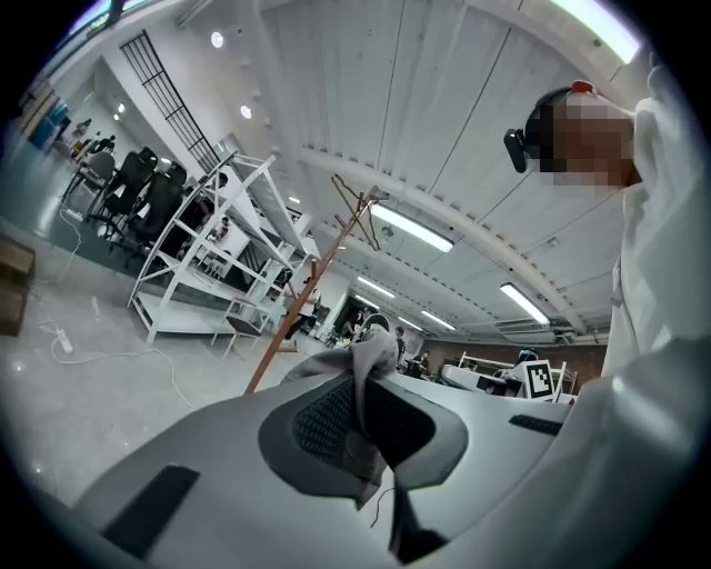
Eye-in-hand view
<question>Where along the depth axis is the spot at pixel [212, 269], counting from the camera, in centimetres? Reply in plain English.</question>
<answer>The spot at pixel [212, 269] has a depth from the camera of 354.4cm.</answer>
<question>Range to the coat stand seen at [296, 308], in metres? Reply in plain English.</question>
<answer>The camera is separated from the coat stand seen at [296, 308] by 0.642m.</answer>
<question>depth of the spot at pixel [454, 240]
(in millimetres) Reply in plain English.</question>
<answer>In this image, the depth of the spot at pixel [454, 240] is roughly 2329mm.</answer>
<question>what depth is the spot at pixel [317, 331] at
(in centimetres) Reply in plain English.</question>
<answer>The range from the camera to the spot at pixel [317, 331] is 471.0cm.</answer>
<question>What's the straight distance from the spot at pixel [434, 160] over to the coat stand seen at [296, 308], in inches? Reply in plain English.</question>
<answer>In the real scene, the spot at pixel [434, 160] and the coat stand seen at [296, 308] are separated by 76.8in, point to point.</answer>
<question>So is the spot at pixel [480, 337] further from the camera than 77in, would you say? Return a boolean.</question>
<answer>True</answer>
